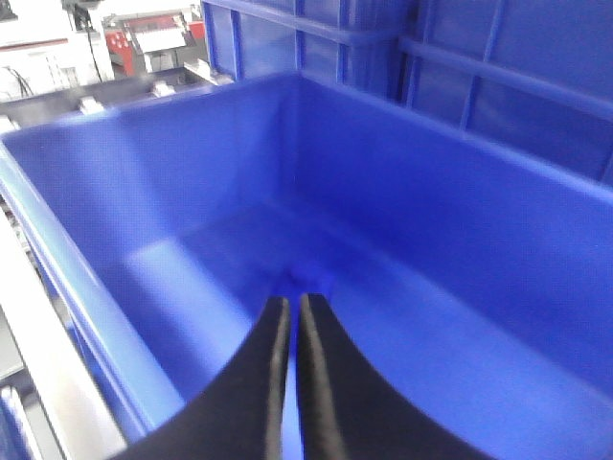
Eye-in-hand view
1. Of point <351, 137> and point <290, 158>, which one is farther from the camera?
(a) point <290, 158> (b) point <351, 137>
a
2. what is distance of point <145, 193> to the camera
(a) 499 millimetres (b) 1241 millimetres (c) 787 millimetres
a
3. What's the camera depth reading for point <554, 400>?
(a) 386 millimetres (b) 735 millimetres (c) 1399 millimetres (d) 203 millimetres
a
4. Measure point <351, 137> to point <254, 415>, straight line.
(a) 469 millimetres (b) 931 millimetres (c) 1848 millimetres (d) 236 millimetres
a
5. I'm trying to tell which is farther from the camera, point <254, 415> or point <296, 188>.
(a) point <254, 415> (b) point <296, 188>
b
6. depth from camera for point <245, 305>
(a) 465 millimetres (b) 259 millimetres
a
7. How far would I have to move to get from point <554, 400> to point <145, 193> in a straight line?
(a) 830 millimetres (b) 422 millimetres
b
